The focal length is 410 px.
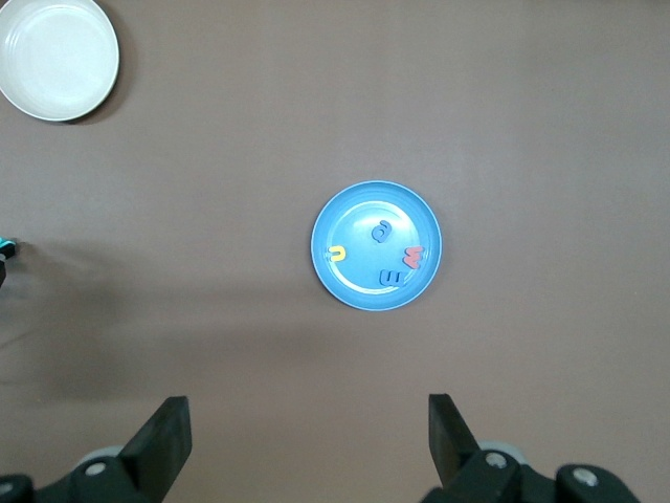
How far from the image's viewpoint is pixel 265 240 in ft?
2.104

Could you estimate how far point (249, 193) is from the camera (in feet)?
2.092

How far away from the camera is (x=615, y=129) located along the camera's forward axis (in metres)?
0.619

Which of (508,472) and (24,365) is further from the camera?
(24,365)

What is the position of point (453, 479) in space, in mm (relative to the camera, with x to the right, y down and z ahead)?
(31, 60, 107)

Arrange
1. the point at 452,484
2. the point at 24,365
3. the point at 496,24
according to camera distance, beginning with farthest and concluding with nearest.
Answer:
the point at 24,365 → the point at 496,24 → the point at 452,484

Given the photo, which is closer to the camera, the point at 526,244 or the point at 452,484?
the point at 452,484

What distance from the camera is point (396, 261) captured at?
63.2 cm

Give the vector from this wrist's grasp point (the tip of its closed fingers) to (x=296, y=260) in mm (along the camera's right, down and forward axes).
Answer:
(-53, -48, 478)

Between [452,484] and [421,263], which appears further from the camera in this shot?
[421,263]

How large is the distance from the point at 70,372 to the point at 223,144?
1.478 ft

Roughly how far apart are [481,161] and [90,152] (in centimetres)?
61.6

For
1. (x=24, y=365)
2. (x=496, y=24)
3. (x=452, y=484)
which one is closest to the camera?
(x=452, y=484)

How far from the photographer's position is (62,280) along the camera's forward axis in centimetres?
65.2

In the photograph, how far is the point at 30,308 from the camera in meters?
0.656

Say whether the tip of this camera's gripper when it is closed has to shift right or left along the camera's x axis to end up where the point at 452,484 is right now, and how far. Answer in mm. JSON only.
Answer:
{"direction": "right", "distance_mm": 38}

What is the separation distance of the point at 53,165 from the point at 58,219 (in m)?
0.087

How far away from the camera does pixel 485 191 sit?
629 millimetres

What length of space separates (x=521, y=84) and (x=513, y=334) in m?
0.390

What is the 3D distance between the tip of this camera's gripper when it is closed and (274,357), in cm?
50.6

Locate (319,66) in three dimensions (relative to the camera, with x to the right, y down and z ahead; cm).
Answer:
(-2.7, -28.9, 62.5)

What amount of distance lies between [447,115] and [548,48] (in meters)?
0.184

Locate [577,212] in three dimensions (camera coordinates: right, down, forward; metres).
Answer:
(0.375, -0.064, 0.628)

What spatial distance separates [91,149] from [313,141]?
1.162 ft

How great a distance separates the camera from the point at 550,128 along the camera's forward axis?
621 millimetres

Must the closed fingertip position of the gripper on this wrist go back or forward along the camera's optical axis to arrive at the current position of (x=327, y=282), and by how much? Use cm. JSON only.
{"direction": "forward", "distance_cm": 45.9}

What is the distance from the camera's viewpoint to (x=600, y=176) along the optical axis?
24.55 inches
